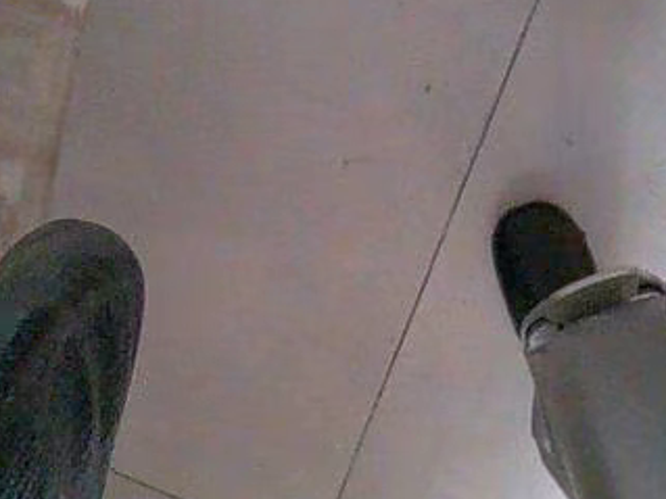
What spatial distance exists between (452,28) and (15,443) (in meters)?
0.59

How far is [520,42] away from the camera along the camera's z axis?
0.62 m

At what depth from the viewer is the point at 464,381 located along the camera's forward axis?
2.210 ft

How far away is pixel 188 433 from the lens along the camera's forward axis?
72.0cm

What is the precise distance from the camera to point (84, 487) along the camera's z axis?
0.282 feet

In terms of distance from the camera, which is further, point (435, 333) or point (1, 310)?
point (435, 333)

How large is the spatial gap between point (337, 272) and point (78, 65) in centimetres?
26.4

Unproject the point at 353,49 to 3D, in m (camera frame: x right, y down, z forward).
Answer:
(0.016, -0.150, 0.638)

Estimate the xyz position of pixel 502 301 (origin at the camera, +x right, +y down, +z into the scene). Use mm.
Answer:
(131, 40, 658)

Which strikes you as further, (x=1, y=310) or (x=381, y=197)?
(x=381, y=197)

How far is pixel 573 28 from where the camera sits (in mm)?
609

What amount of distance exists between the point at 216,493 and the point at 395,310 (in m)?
0.22

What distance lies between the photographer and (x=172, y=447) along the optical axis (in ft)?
2.38

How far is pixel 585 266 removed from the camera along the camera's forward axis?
0.59 meters

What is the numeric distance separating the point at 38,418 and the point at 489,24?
0.59m

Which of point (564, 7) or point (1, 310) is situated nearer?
point (1, 310)

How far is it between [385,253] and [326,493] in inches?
8.23

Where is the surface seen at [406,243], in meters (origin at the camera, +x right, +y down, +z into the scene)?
(0.057, -0.005, 0.660)

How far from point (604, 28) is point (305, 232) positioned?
0.883 feet

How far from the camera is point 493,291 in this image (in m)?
0.66

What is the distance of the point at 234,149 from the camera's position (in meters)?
0.67
